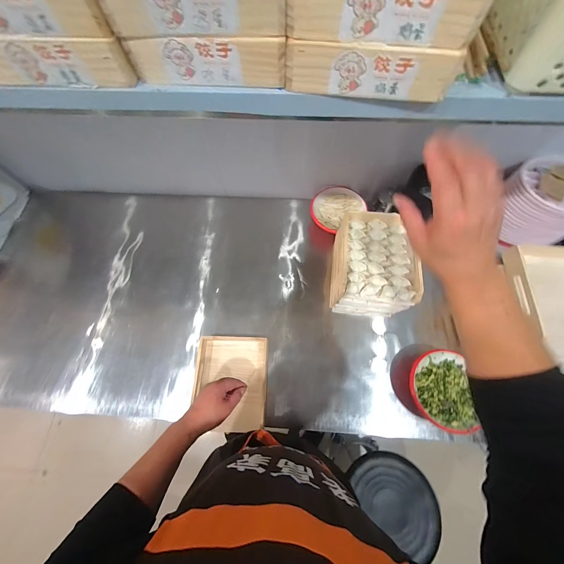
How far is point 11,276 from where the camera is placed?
90.8 centimetres

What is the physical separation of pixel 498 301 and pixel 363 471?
859 mm

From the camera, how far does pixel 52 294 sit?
41.96 inches

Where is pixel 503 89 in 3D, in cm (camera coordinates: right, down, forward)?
(28.5, -24.7, 31.7)

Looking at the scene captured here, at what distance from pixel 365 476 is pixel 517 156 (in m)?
1.18

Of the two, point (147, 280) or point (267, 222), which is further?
point (267, 222)

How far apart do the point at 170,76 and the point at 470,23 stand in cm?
34.5

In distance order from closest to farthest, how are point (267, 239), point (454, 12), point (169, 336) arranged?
point (454, 12) < point (169, 336) < point (267, 239)

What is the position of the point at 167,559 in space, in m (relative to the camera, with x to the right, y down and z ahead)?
(-0.108, 0.260, 0.231)

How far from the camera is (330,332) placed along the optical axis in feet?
2.50

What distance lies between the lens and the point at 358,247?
68.2cm

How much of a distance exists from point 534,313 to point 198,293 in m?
0.90

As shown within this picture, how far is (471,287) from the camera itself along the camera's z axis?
0.29m

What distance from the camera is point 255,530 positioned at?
0.26 metres

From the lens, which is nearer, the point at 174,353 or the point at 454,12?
the point at 454,12

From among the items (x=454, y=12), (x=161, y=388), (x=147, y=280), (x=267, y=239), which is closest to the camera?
(x=454, y=12)

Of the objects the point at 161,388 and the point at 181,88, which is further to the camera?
the point at 161,388

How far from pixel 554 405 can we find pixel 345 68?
0.44m

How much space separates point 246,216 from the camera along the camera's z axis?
1198mm

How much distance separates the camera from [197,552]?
0.24 meters

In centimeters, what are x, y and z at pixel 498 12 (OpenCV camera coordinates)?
(28.6, -35.6, 32.6)

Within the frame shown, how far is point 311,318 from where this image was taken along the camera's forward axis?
778 mm

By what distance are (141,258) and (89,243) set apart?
604 millimetres
